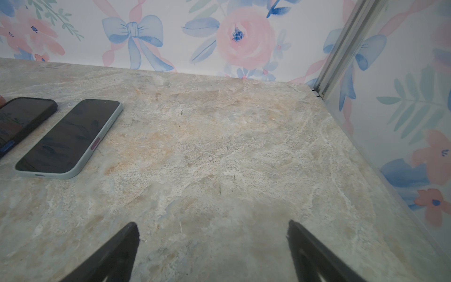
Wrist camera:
Q: Operator question: is the phone @ (58,156) to the gripper's left in this view?
A: Yep.
Q: How far must I push the gripper forward so the fingertips line up with the phone @ (58,156)?
A: Approx. 116 mm.
